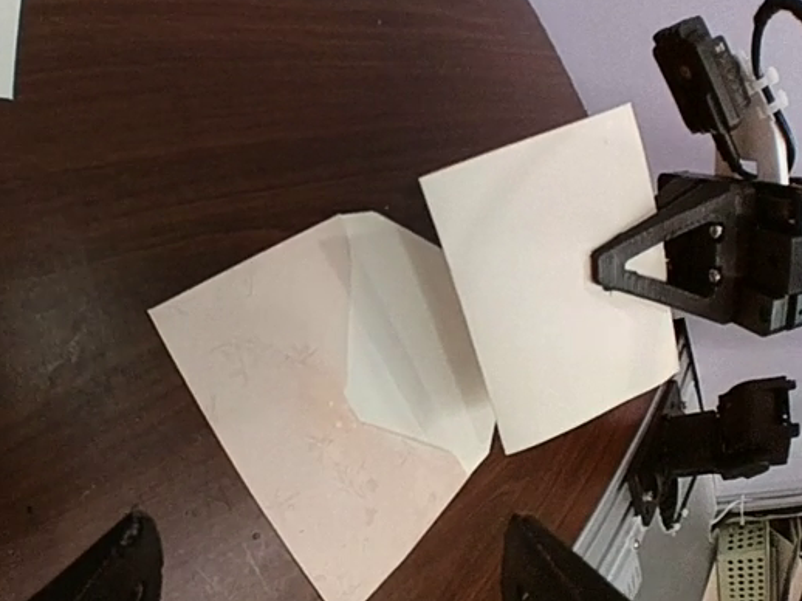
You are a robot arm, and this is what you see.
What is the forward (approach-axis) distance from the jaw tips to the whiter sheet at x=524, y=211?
5.4 inches along the approach axis.
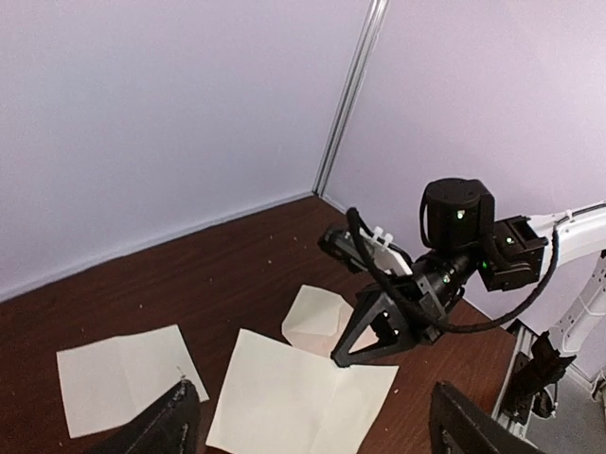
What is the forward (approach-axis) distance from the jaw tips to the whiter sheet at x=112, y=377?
6.9 inches along the approach axis.
